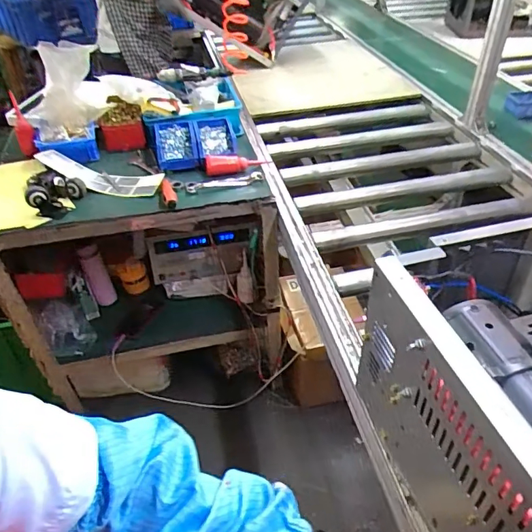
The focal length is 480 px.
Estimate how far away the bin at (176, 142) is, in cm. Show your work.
Endpoints: (171, 120), (180, 171)
True size ≈ 12.9 cm
Size in the image = √((180 - 171)² + (171 - 120)²) = 52 px
Depth = focal length × true size / size in the image = 480 × 12.9 / 52 = 119.1 cm
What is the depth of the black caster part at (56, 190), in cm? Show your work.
Endpoints: (24, 194), (86, 194)
True size ≈ 13.8 cm
Size in the image = 86 - 24 = 62 px
Depth = focal length × true size / size in the image = 480 × 13.8 / 62 = 106.8 cm
